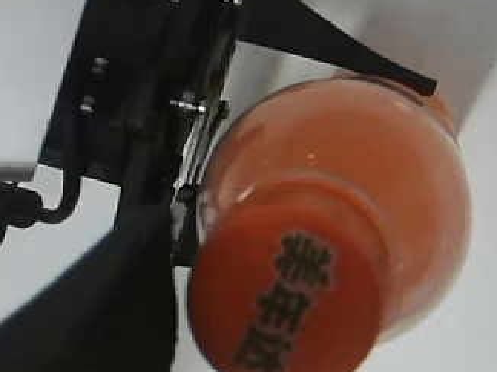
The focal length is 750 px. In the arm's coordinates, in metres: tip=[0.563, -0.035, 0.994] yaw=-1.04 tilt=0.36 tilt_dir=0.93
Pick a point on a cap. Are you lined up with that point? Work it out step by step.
Cap: pixel (289, 297)
Spot straight below the gripper: (351, 261)
Error right in the picture ≈ -0.006 m
Error up in the picture ≈ 0.000 m
Picture right, in the arm's axes = (cos(yaw), sin(yaw)) = (cos(-1.04), sin(-1.04)) = (0.506, -0.862)
Picture up, in the arm's axes = (-sin(yaw), cos(yaw)) = (0.862, 0.506)
Move = error right × picture right + error up × picture up = -0.006 × (0.506, -0.862) + 0.000 × (0.862, 0.506) = (-0.003, 0.005) m
Target = tip + move = (0.563, -0.035) + (-0.003, 0.005) = (0.560, -0.030) m
Distance to move = √((-0.003)² + 0.005²) = 0.006 m
Lined up (within 0.02 m)? 0.006 < 0.02, so yes
